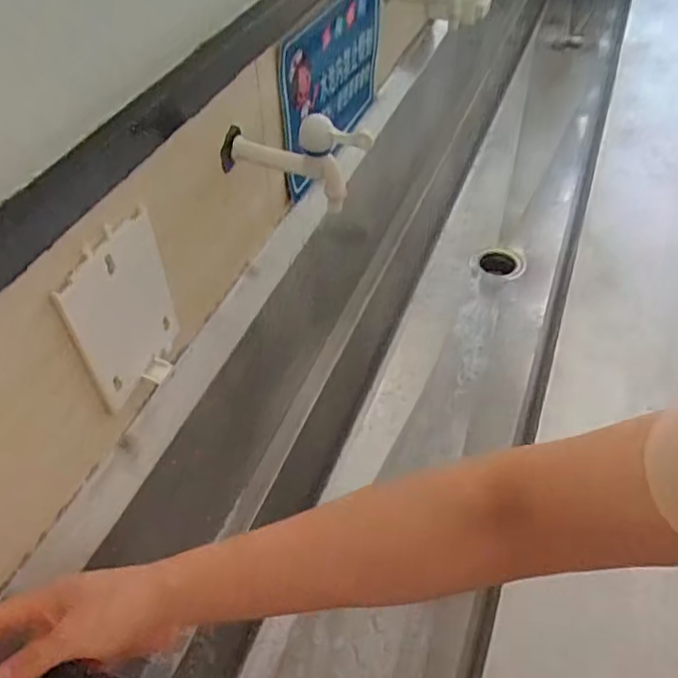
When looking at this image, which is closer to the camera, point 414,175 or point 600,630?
point 600,630

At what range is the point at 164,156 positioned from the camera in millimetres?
663

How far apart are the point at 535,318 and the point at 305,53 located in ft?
2.645

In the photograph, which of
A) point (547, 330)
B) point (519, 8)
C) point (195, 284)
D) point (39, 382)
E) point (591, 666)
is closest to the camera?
point (39, 382)

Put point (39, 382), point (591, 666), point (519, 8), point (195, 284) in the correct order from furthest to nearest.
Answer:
point (519, 8) > point (195, 284) > point (591, 666) > point (39, 382)

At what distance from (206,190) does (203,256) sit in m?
0.099

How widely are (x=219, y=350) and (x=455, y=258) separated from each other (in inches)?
34.54

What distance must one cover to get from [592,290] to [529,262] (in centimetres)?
45.9

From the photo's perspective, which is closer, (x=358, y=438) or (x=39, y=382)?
(x=39, y=382)

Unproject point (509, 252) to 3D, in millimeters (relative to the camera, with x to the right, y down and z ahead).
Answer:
(409, -207, 1500)

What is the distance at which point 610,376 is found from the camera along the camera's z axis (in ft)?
3.036

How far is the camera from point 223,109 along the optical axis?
0.612 meters

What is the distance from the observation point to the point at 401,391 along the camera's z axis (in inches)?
47.65

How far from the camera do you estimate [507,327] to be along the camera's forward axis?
50.73 inches

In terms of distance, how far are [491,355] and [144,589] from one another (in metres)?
0.965

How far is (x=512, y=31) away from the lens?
1.760 metres

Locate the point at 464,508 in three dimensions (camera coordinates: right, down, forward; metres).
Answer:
(0.078, 0.106, 0.385)

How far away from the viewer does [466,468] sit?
1.262 ft

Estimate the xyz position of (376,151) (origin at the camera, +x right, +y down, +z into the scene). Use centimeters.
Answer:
(7.3, -36.9, 122.4)

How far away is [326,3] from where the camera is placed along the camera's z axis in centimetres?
73.0

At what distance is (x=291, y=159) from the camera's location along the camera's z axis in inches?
23.87

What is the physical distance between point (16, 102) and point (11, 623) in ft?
1.923

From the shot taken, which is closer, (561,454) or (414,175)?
(561,454)
